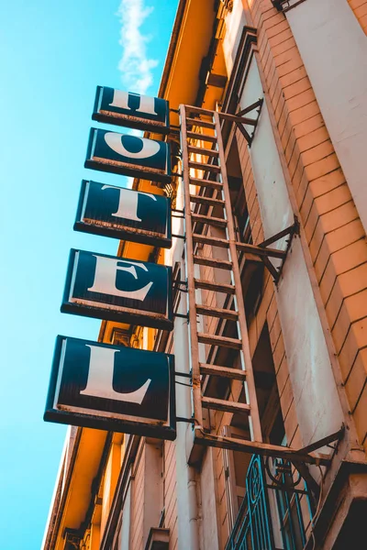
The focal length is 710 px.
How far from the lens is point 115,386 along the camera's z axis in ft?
24.6

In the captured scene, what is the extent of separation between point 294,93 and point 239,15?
483cm

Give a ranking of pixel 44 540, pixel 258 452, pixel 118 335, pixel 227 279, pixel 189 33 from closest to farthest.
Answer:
pixel 258 452 → pixel 227 279 → pixel 189 33 → pixel 118 335 → pixel 44 540

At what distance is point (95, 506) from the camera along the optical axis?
2317 cm

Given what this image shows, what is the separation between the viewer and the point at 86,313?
8.34 meters

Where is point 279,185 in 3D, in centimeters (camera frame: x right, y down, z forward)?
(123, -115, 909)

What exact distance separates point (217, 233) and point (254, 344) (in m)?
4.24

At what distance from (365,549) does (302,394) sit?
213 cm

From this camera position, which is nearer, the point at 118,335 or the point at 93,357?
the point at 93,357

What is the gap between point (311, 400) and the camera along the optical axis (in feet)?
22.4

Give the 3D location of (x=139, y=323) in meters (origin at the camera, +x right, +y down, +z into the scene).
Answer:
(-0.52, 0.57, 8.31)

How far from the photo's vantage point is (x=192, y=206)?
47.8 feet

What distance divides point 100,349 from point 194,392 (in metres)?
1.58

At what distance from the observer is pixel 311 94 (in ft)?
30.0

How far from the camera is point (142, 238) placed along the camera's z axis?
31.9 feet

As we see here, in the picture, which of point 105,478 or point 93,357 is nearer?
point 93,357

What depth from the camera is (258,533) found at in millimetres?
6469

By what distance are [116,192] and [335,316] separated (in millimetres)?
4753

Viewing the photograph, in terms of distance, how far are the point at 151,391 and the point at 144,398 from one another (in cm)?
12

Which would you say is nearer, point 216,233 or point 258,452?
point 258,452

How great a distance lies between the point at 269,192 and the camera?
9.47 m

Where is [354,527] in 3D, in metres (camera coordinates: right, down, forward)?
(1.23, 1.82, 5.08)

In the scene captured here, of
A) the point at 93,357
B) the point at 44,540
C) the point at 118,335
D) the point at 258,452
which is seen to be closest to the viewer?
the point at 258,452
